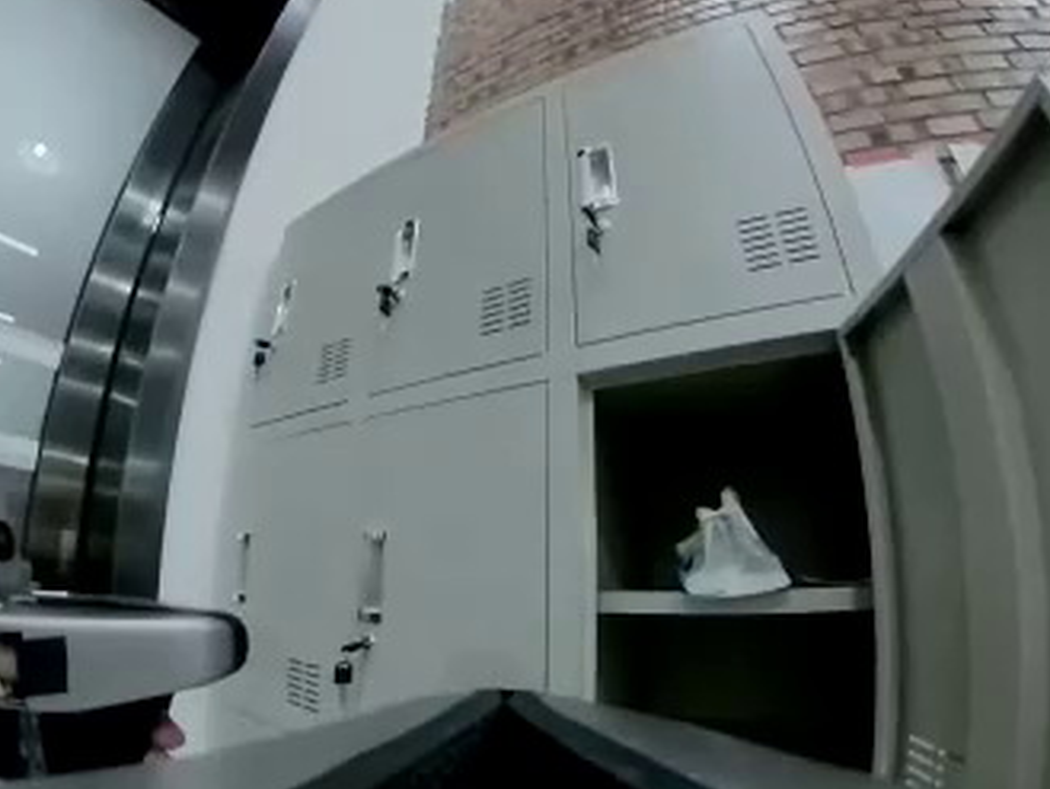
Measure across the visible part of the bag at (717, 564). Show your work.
True size ≈ 8.0 cm
Endpoints: (683, 587), (760, 536)
Size in pixels = √((760 - 683)² + (587 - 536)²) = 92 px
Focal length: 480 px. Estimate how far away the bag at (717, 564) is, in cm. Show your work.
Distance from the camera = focal length × true size / size in pixels = 480 × 8.0 / 92 = 41.7 cm
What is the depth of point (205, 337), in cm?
72.6
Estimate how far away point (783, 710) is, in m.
0.582
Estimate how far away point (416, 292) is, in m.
0.609
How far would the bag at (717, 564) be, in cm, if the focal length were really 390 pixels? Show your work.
Distance from the camera = focal length × true size / size in pixels = 390 × 8.0 / 92 = 33.9 cm
